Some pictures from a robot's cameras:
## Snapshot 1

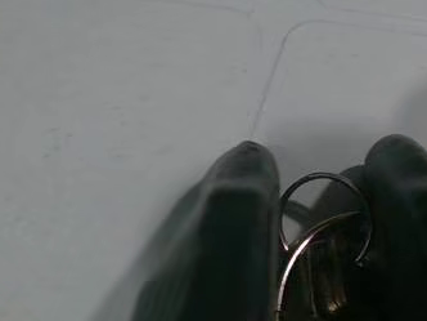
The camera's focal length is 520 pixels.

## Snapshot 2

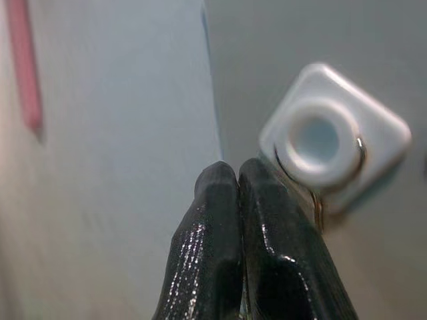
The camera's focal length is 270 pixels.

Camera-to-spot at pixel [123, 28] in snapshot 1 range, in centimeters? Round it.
Close to 12 cm.

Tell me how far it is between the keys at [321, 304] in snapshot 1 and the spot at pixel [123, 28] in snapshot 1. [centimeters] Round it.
That's roughly 8 cm.

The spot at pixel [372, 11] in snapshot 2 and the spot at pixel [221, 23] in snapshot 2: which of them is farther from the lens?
The spot at pixel [221, 23] in snapshot 2 is farther.

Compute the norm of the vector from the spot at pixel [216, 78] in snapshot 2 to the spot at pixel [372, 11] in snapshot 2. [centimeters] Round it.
That's roughly 7 cm.

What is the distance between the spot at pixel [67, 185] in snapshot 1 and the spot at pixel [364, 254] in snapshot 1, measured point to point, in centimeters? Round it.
Around 6 cm, point to point.

